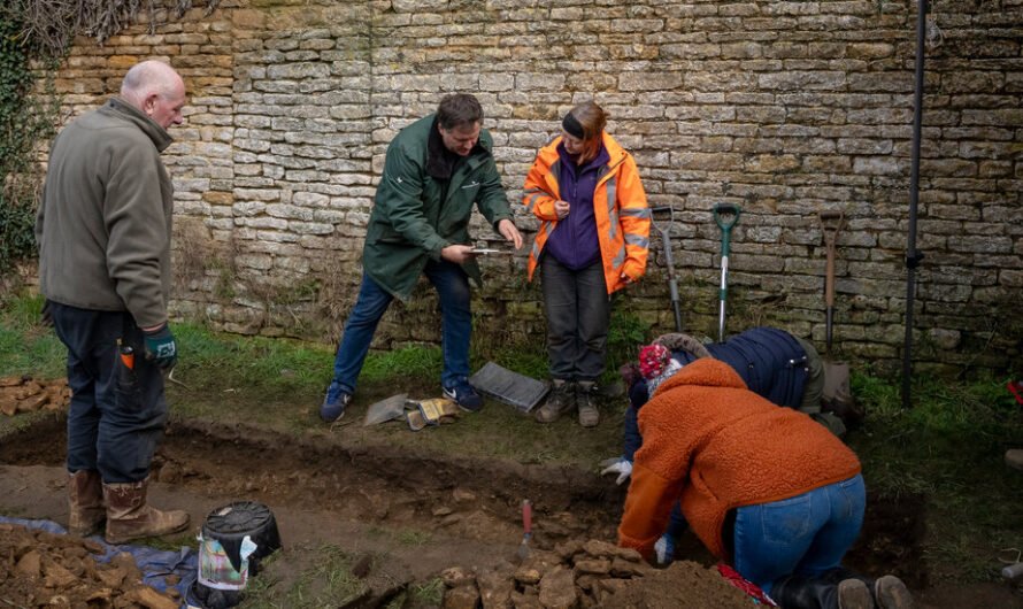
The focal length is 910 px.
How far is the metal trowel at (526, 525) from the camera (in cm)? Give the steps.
Edges: (528, 499), (524, 558)
Real size ≈ 30.0 cm
Size in pixels = √((528 - 524)² + (558 - 499)²) = 59 px
Depth = focal length × real size / size in pixels = 910 × 30.0 / 59 = 462.7 cm
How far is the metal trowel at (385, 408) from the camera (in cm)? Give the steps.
Edges: (363, 424), (407, 395)
Real size ≈ 34.9 cm
Size in pixels = √((407 - 363)² + (424 - 395)²) = 53 px
Depth = focal length × real size / size in pixels = 910 × 34.9 / 53 = 599.2 cm
